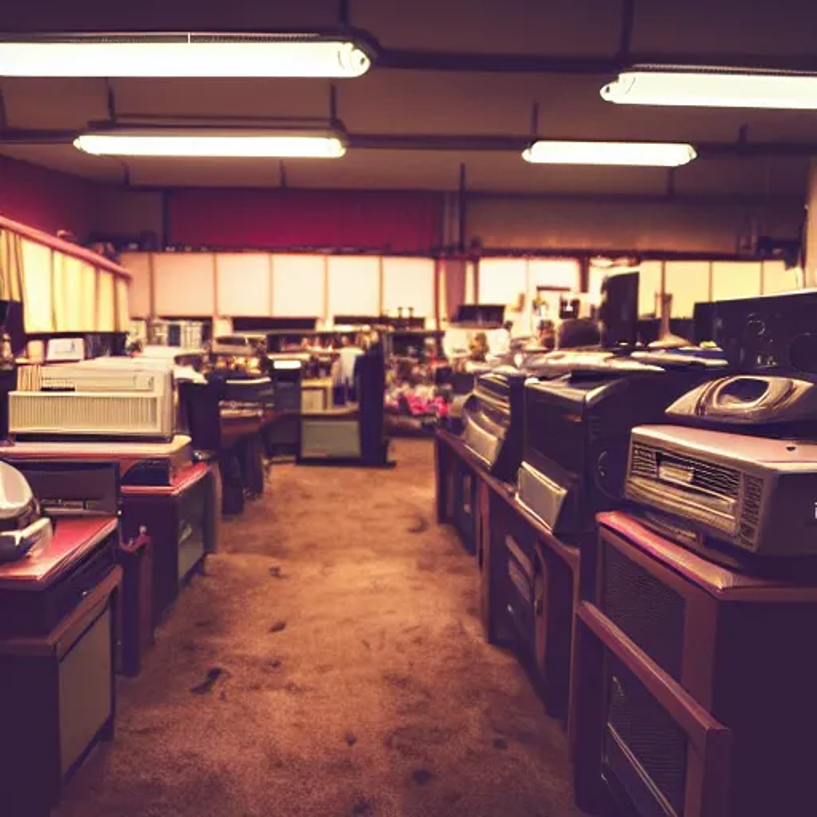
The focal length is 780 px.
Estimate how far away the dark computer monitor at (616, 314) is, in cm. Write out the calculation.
Opposite edges: (619, 272), (616, 345)
True span ~ 26.9 cm
Span in pixels = sqrt((619 - 616)**2 + (345 - 272)**2) = 73 px
Distance = focal length * true span / span in pixels = 780 * 26.9 / 73 = 287.4 cm
